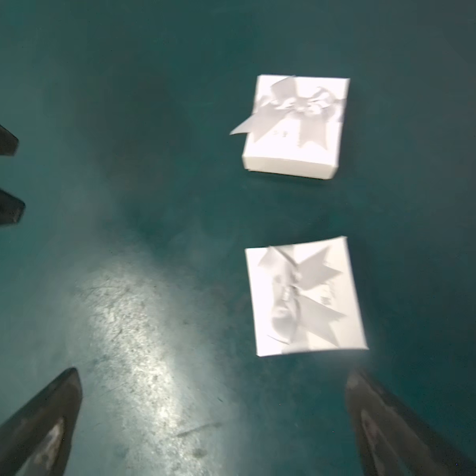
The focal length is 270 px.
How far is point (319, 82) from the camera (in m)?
0.238
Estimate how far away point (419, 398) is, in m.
0.200
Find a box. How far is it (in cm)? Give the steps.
Location: (305, 306)
Edges: (252, 304), (355, 292)
Size in pixels = sqrt((355 - 252)^2 + (304 - 292)^2) = 104 px
True size: about 7.7 cm
Distance from the camera = focal length * true size / size in pixels = 270 * 7.7 / 104 = 20.0 cm
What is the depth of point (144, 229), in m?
0.272
